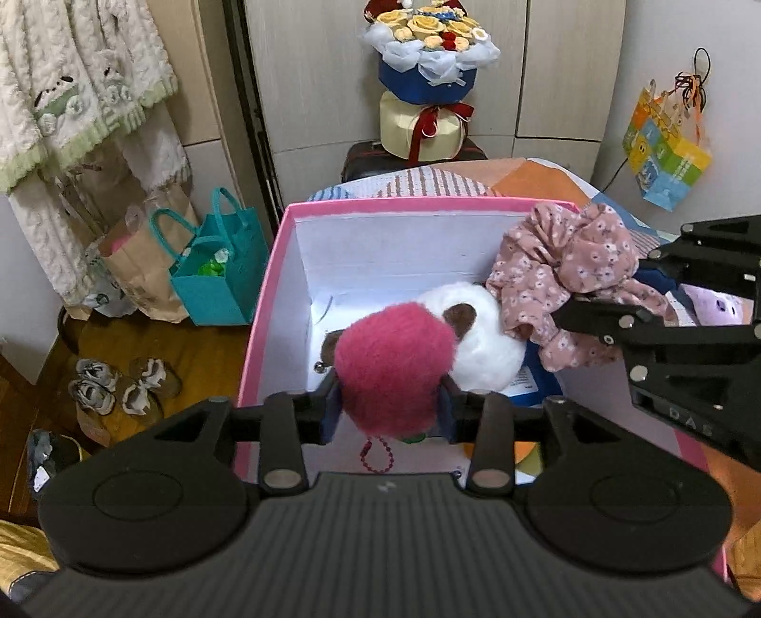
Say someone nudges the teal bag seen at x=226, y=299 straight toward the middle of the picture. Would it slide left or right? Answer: Right.
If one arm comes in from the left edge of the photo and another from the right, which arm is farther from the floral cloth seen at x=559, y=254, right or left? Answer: Left.
